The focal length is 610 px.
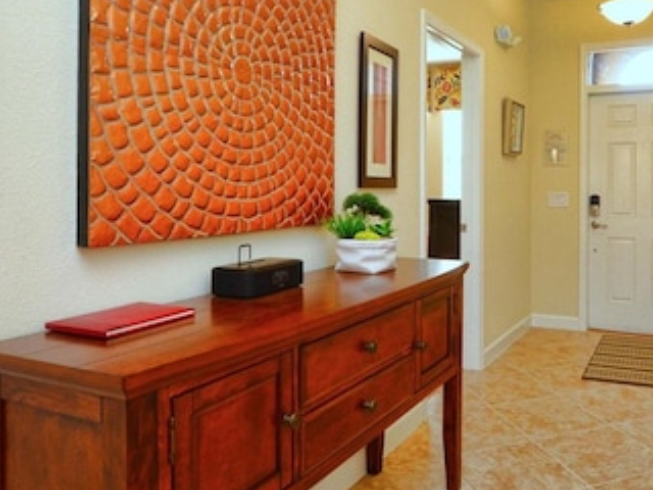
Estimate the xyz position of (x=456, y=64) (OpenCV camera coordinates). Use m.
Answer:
(1.36, -1.91, 6.14)

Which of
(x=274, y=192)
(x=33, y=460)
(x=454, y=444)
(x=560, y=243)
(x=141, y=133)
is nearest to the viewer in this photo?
(x=33, y=460)

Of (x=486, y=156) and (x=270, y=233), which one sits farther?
(x=486, y=156)

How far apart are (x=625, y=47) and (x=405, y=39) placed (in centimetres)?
265

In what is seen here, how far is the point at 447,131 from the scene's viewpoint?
653 cm

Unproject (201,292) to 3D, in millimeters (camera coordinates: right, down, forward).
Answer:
(-335, 126, 1836)

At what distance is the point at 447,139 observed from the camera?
654 cm

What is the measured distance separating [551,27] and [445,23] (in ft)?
6.45

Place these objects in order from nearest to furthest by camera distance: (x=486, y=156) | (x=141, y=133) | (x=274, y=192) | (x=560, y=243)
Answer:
1. (x=141, y=133)
2. (x=274, y=192)
3. (x=486, y=156)
4. (x=560, y=243)

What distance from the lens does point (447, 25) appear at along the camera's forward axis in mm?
3234

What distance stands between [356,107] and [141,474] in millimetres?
1661

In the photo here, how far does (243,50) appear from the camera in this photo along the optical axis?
1.83m

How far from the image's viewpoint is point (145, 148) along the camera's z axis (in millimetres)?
1572

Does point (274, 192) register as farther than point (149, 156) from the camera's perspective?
Yes

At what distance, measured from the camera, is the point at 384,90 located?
2612 millimetres

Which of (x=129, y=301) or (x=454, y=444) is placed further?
(x=454, y=444)

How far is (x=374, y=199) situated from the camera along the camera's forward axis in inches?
87.8

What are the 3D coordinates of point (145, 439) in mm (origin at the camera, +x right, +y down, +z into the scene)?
(-293, 325, 1161)

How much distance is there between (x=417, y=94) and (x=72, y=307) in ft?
6.32

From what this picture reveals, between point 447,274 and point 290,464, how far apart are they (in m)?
0.91

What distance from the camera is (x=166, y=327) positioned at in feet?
4.69

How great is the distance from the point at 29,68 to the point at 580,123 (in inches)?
167

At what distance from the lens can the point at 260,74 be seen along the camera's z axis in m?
1.90
